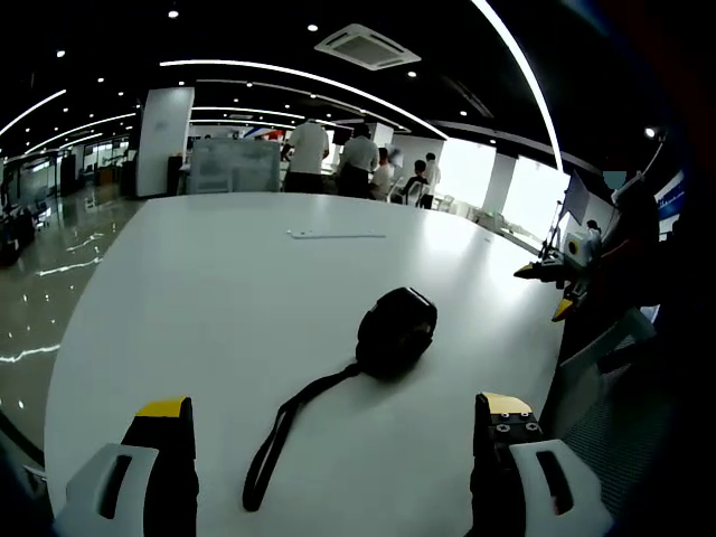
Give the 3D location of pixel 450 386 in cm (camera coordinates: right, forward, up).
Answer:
(11.7, 23.6, -11.8)

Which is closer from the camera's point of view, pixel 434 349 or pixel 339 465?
pixel 339 465

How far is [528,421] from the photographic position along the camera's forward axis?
0.062m

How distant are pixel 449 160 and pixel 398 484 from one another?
7130mm

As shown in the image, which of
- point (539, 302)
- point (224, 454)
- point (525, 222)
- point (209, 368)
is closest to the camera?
point (224, 454)

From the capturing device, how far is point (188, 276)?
0.317m

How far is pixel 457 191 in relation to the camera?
556.5 centimetres

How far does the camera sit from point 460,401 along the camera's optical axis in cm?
21.9

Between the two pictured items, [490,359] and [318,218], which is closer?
[490,359]

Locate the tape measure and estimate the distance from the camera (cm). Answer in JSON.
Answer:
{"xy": [397, 331], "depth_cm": 22.1}

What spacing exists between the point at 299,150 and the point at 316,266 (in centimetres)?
264.0

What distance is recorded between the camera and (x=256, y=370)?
21.3 cm

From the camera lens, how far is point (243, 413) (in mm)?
170

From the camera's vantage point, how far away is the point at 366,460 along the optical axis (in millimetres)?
155

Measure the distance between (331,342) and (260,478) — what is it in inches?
6.75

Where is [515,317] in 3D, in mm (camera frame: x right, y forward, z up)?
(349, 402, -69)

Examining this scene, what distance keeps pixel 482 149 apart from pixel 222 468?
6.999 m

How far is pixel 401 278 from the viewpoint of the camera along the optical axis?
451 millimetres
